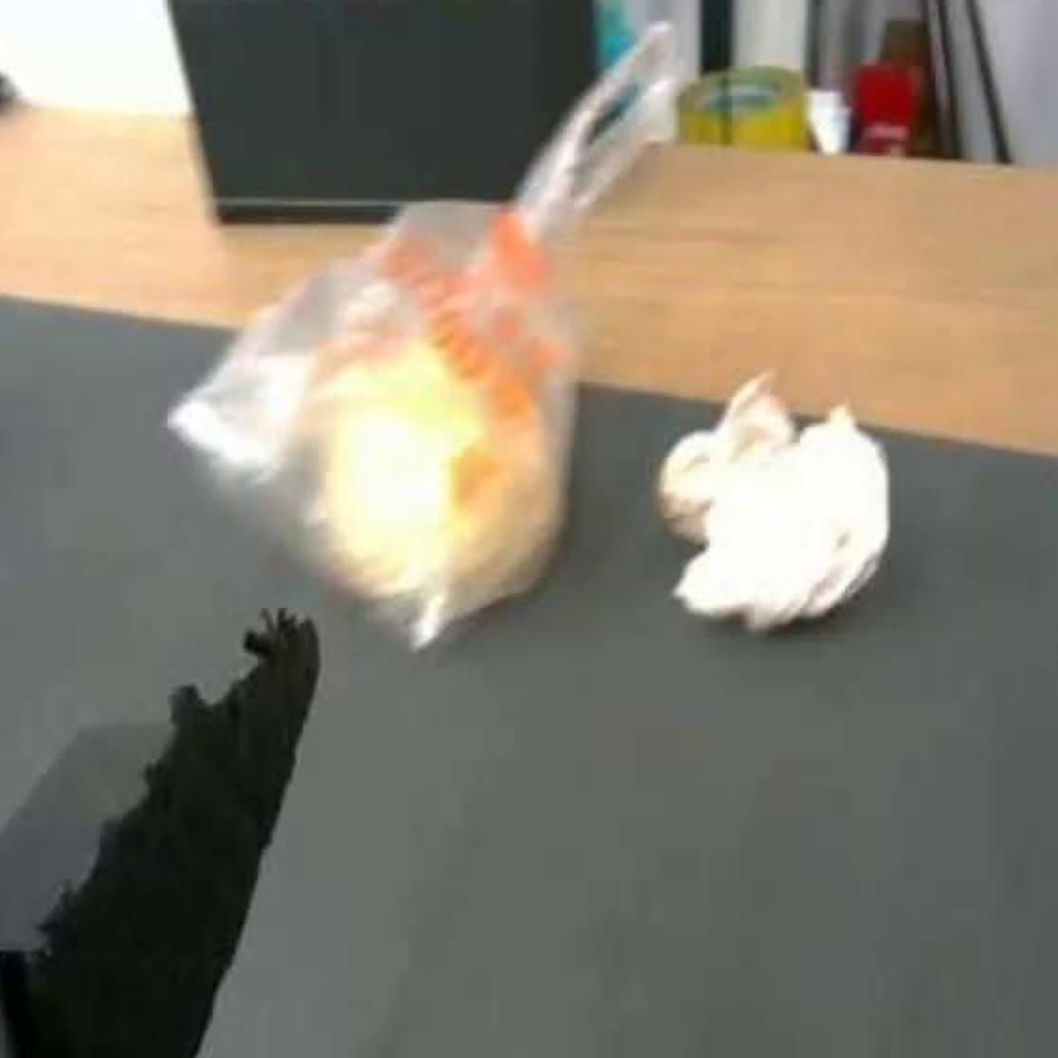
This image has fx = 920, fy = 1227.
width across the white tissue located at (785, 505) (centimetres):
6.9
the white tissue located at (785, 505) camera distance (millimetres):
266
